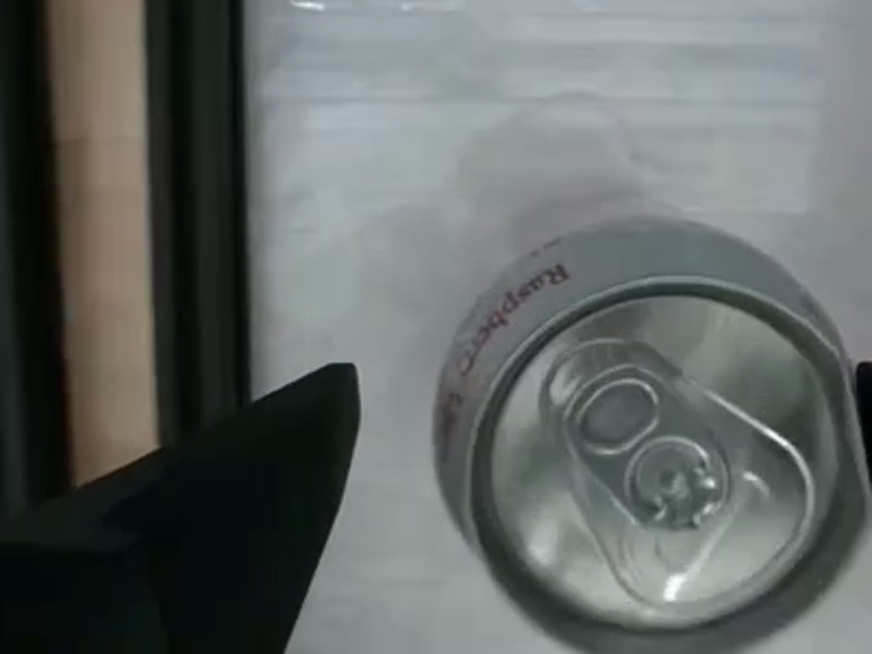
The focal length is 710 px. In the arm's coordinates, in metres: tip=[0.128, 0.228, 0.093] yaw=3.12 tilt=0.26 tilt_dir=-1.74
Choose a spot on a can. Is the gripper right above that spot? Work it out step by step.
Can: pixel (653, 442)
Where the gripper would land: (597, 392)
Offset right in the picture ≈ 0.008 m
Offset up in the picture ≈ -0.006 m
Picture right, in the arm's axes = (cos(yaw), sin(yaw)) = (cos(3.12), sin(3.12)) = (-1.000, 0.022)
Picture up, in the arm's axes = (-sin(yaw), cos(yaw)) = (-0.022, -1.000)
Move = offset right × picture right + offset up × picture up = 0.008 × (-1.000, 0.022) + (-0.006) × (-0.022, -1.000) = (-0.008, 0.006) m
New position = tip + move = (0.128, 0.228) + (-0.008, 0.006) = (0.120, 0.234) m
Distance to move = √((-0.008)² + 0.006²) = 0.010 m
Lined up (within 0.02 m)? 0.010 < 0.02, so yes
